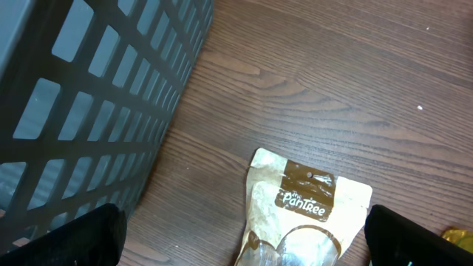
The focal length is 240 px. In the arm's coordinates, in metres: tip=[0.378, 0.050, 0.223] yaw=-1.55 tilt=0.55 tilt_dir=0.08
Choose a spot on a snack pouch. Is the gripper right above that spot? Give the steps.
Snack pouch: at (307, 205)
Going straight down, the gripper lands at: (242, 175)
Offset right in the picture: about 0.081 m
Offset up in the picture: about -0.035 m
Picture right, in the arm's axes = (cos(yaw), sin(yaw)) = (cos(-1.55), sin(-1.55)) = (0.021, -1.000)
Picture up, in the arm's axes = (-sin(yaw), cos(yaw)) = (1.000, 0.021)
Move = offset right * picture right + offset up * picture up = 0.081 * (0.021, -1.000) + (-0.035) * (1.000, 0.021) = (-0.033, -0.082) m
Goal = tip + move = (0.378, 0.050) + (-0.033, -0.082) = (0.345, -0.032) m
Distance to move = sqrt((-0.033)^2 + (-0.082)^2) = 0.088 m
Lined up (within 0.02 m)? 0.088 >= 0.02, so no
